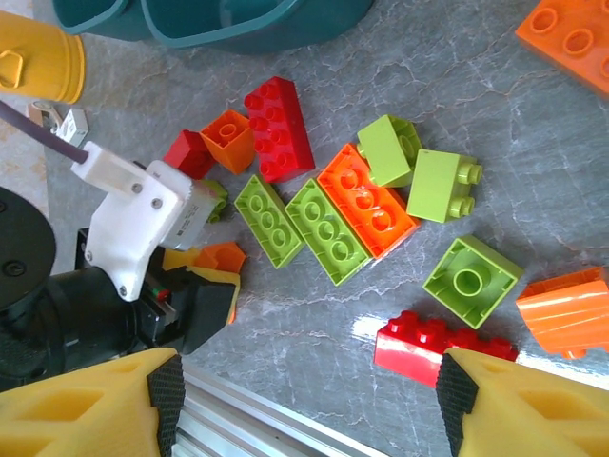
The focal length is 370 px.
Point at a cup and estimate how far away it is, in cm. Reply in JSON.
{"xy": [33, 57], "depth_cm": 41.5}
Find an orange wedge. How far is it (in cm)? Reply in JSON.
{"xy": [566, 314], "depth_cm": 14.4}
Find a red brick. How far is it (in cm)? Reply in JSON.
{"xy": [409, 343], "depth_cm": 18.6}
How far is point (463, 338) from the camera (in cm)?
18.1
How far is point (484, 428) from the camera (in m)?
0.070
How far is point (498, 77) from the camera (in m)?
0.178
